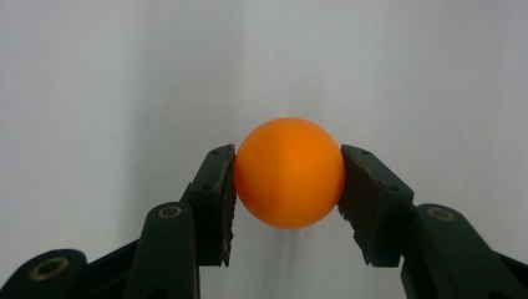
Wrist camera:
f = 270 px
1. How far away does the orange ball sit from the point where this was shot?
about 7.7 cm
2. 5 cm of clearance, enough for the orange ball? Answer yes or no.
yes
